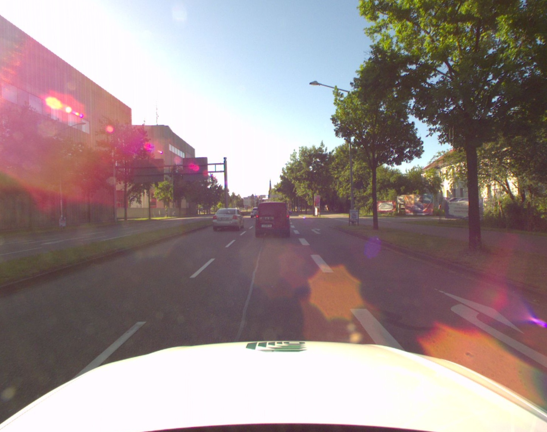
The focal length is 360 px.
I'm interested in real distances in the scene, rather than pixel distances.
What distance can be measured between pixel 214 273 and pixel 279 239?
355 inches

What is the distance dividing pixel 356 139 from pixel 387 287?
652 inches

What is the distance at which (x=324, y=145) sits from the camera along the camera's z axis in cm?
4840

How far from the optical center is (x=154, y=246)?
14.4 metres

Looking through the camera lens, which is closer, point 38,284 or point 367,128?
point 38,284

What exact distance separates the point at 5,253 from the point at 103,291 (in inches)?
391

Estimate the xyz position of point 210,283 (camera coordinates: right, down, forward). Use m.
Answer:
(-1.26, 1.35, 7.35)

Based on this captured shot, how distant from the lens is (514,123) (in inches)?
372

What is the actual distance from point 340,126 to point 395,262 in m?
12.0

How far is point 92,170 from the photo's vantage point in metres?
39.5

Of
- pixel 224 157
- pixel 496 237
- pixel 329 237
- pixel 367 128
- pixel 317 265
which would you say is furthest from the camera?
pixel 224 157

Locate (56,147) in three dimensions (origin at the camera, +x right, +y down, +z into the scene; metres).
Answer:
(-17.72, -5.56, 29.25)

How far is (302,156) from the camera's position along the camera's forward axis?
49.0 metres

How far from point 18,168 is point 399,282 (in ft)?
107

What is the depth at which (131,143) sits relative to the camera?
4726 cm

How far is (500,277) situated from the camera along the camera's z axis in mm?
6934

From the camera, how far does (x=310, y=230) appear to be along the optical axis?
893 inches

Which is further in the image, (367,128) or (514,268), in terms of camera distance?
(367,128)

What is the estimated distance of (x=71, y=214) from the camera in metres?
48.8

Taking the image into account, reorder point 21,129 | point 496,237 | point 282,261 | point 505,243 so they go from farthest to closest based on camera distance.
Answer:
1. point 21,129
2. point 496,237
3. point 505,243
4. point 282,261

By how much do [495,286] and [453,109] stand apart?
5.87m

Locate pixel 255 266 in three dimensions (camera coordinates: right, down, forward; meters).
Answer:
(-0.47, 1.29, 9.46)

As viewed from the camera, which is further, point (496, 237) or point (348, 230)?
point (348, 230)
